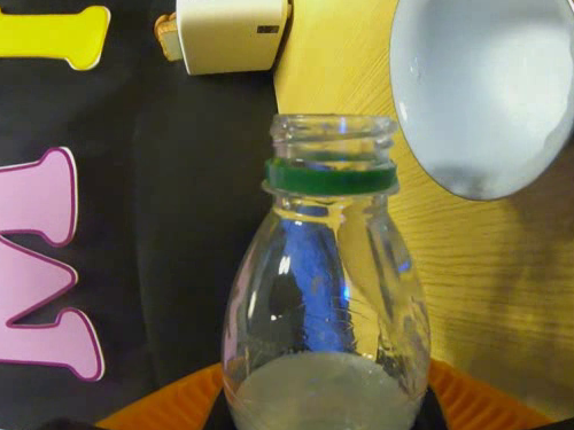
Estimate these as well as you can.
the spot at [373, 302] distance from viewpoint	8.4 cm
the spot at [177, 84] depth (from camera)	58.2 cm
the spot at [448, 77] distance from lens	9.2 cm
closer to viewer the spot at [305, 127] vs the spot at [49, 56]	The spot at [305, 127]
closer to camera (the spot at [203, 63] vs the spot at [456, 24])	The spot at [456, 24]
the spot at [448, 77] → the spot at [373, 302] length	7.3 cm
